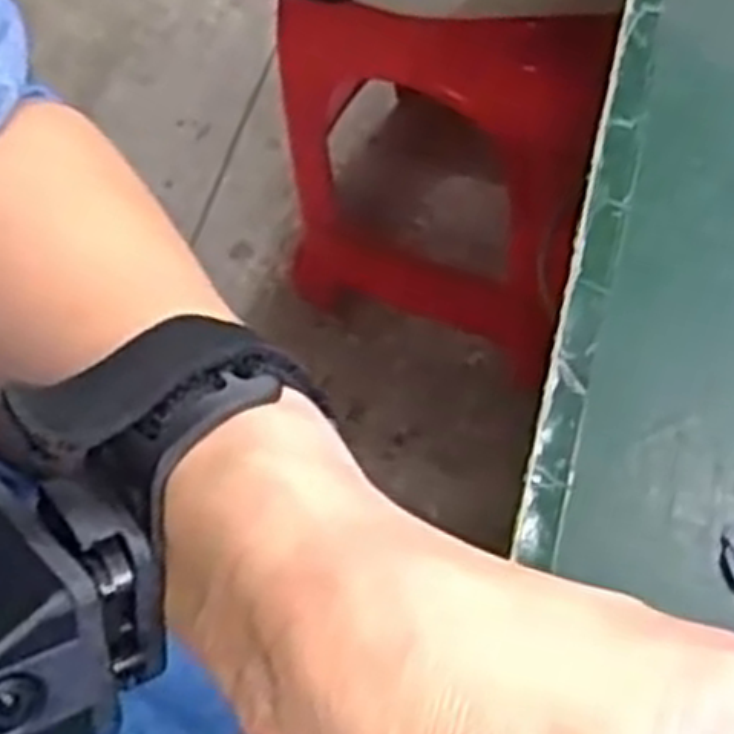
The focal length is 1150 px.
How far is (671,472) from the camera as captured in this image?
33.0 cm

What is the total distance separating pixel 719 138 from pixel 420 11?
467 millimetres

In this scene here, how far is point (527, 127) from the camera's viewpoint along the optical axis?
0.860 m

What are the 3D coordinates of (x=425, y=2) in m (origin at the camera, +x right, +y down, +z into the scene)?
(0.040, -0.258, 0.795)

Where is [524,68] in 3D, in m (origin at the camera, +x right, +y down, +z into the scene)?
(0.115, -0.220, 0.823)

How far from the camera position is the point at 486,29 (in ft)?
2.640

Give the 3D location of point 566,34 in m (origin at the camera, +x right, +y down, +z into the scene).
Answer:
(0.140, -0.234, 0.783)

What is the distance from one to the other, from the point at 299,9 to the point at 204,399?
67.7 cm

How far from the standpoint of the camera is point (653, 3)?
0.420 metres

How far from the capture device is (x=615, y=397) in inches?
13.59

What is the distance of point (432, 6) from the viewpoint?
79.8 centimetres

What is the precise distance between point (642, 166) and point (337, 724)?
245 millimetres

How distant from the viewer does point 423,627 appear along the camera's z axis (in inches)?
7.57

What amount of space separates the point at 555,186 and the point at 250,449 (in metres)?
0.700

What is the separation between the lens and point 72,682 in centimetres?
23.4

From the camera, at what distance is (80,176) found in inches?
13.14
